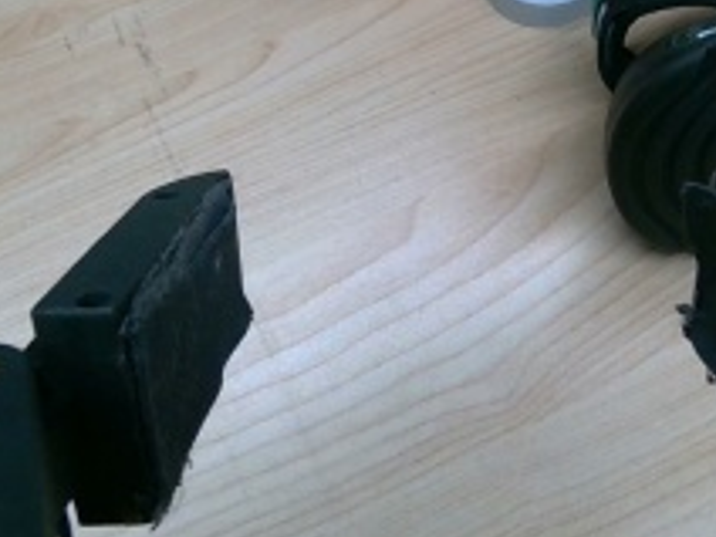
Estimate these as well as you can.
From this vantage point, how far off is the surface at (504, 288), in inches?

9.2 in

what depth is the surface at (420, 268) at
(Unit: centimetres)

24.1 cm

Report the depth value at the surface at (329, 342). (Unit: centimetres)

23.2 cm

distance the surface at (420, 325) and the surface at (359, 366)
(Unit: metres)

0.023 m

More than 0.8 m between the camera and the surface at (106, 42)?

No

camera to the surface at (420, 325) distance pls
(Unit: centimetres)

23.1 cm

